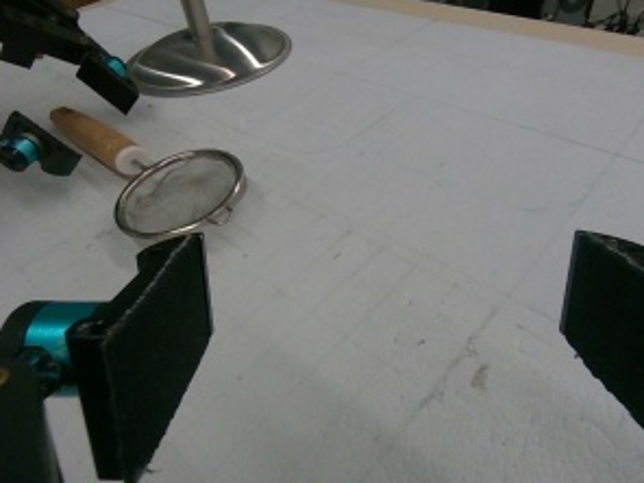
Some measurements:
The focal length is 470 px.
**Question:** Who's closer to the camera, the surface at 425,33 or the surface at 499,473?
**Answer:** surface at 499,473

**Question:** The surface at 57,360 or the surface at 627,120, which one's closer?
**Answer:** surface at 57,360

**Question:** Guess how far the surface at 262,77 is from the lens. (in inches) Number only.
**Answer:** 15

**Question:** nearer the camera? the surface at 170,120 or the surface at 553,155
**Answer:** surface at 553,155

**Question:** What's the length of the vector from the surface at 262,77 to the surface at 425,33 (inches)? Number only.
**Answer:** 6

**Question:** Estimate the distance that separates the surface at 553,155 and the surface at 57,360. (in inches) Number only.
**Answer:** 10

